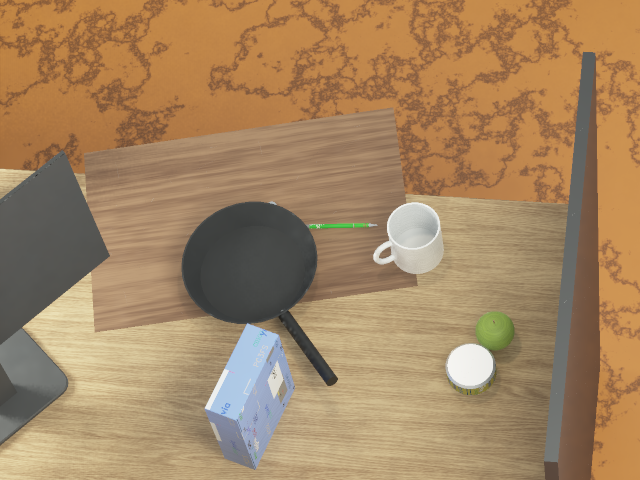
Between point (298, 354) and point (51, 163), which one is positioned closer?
point (51, 163)

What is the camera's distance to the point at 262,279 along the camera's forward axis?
394.0 cm

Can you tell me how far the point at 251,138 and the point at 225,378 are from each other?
612 millimetres

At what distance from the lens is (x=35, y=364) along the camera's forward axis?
12.824 feet

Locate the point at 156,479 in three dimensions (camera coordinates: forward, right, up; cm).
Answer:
(379.3, -27.6, -40.5)

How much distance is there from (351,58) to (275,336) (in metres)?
1.442

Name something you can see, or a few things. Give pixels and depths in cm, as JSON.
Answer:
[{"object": "pan", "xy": [254, 269], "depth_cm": 395.1}, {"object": "mug", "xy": [413, 239], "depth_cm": 394.2}]

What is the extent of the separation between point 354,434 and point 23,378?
0.591 meters

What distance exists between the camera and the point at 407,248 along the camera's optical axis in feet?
12.582

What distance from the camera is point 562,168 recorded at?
4.783 metres

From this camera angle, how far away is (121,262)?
3994mm

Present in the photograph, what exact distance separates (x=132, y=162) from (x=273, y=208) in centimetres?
30.0

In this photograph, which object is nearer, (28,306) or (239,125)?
(28,306)

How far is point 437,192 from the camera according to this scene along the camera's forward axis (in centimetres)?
479.1

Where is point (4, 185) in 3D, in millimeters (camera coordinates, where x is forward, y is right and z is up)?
(4096, -576, 100)

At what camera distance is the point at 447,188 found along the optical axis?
4793 millimetres

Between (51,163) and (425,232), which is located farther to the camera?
(425,232)

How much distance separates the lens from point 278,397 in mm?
3766
